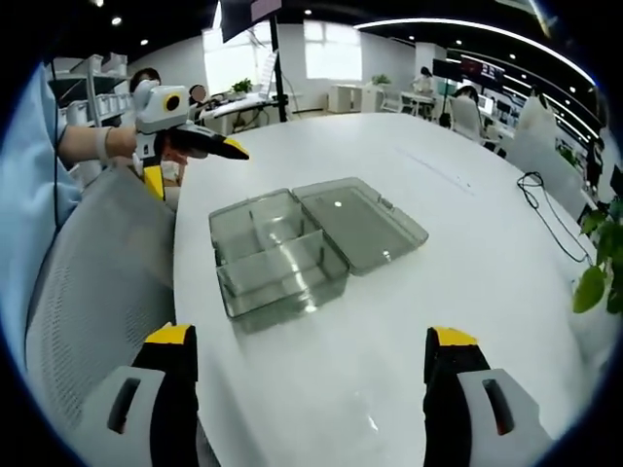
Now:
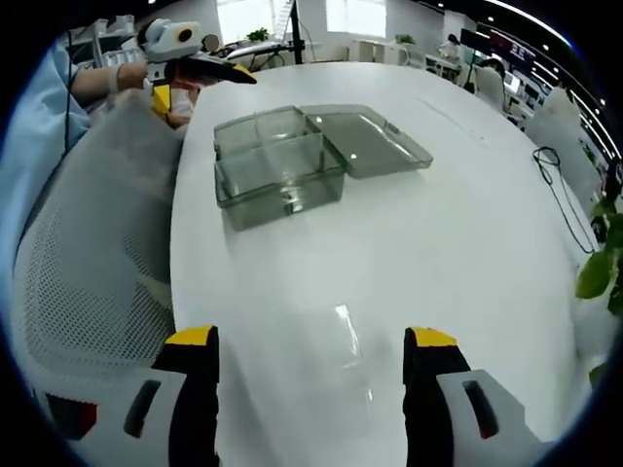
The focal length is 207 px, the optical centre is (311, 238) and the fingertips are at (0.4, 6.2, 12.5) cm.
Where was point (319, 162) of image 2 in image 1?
[320, 256]
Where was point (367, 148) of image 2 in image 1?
[364, 233]
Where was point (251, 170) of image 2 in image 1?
[254, 272]
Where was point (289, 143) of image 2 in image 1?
[289, 245]
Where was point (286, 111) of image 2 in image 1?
[280, 194]
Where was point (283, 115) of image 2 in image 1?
[277, 199]
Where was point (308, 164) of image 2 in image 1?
[307, 255]
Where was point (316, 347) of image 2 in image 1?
[338, 431]
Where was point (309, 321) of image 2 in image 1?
[329, 411]
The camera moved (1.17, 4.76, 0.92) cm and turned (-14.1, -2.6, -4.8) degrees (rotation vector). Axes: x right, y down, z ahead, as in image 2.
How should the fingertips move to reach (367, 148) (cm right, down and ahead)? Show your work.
Same point in image 1: (364, 233)
Lens distortion: too large to triangulate
Estimated depth ≈ 21.7 cm
Right of the camera ≈ 6.4 cm
Down from the camera ≈ -10.4 cm
Offset = (right, down, depth) - fingertips = (6.4, -10.4, 21.7) - (0.4, 6.2, 12.5) = (6.0, -16.6, 9.2) cm
Would the fingertips close on that exact spot? no
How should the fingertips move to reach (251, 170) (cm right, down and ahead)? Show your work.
Same point in image 1: (254, 272)
Lens distortion: too large to triangulate
Estimated depth ≈ 19.5 cm
Right of the camera ≈ -6.1 cm
Down from the camera ≈ -6.9 cm
Offset = (right, down, depth) - fingertips = (-6.1, -6.9, 19.5) - (0.4, 6.2, 12.5) = (-6.5, -13.1, 7.0) cm
Would the fingertips close on that exact spot? no
